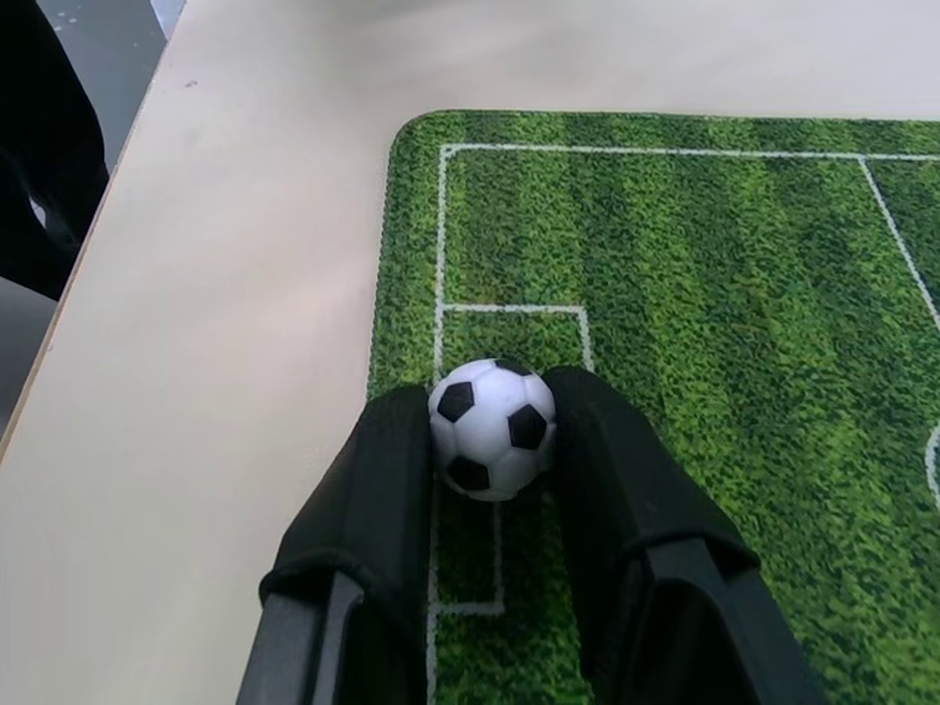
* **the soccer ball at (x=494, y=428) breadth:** 1.8 centimeters
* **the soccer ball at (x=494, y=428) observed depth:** 8.2 centimeters
